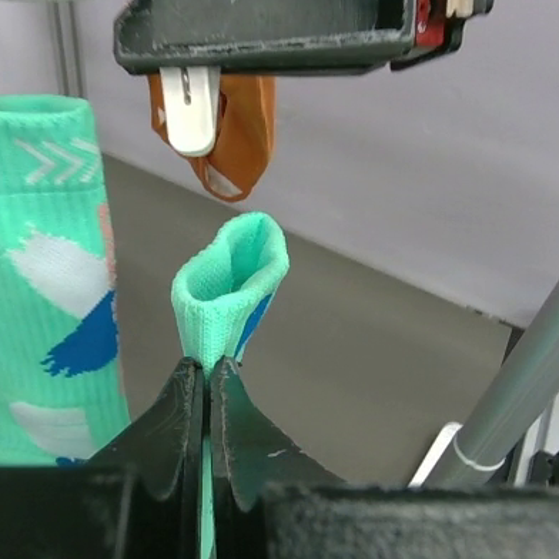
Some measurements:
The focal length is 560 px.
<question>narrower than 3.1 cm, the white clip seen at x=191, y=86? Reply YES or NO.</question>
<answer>YES</answer>
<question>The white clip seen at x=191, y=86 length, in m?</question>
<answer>0.026 m</answer>
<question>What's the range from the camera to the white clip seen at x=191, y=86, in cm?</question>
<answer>16.4 cm</answer>
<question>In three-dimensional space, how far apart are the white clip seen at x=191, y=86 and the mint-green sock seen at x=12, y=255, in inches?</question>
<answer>2.8 in</answer>
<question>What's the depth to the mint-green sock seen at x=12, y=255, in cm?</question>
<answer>14.4 cm</answer>
